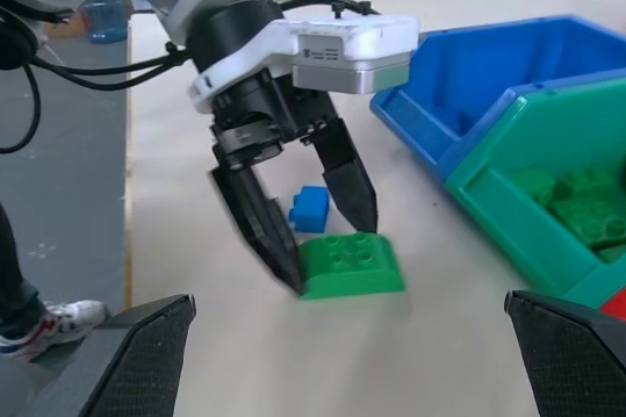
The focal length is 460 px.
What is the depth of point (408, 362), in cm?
22.4
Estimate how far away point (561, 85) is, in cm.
26.1
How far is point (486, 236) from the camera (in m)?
0.285
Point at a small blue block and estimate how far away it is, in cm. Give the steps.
Position in the image: (310, 206)
Edge pixels: (289, 209), (329, 209)
Apparent size = 329 - 289 = 40 px
True size ~ 2.4 cm
Distance from the camera = focal length * true size / apparent size = 460 * 2.4 / 40 = 27.6 cm
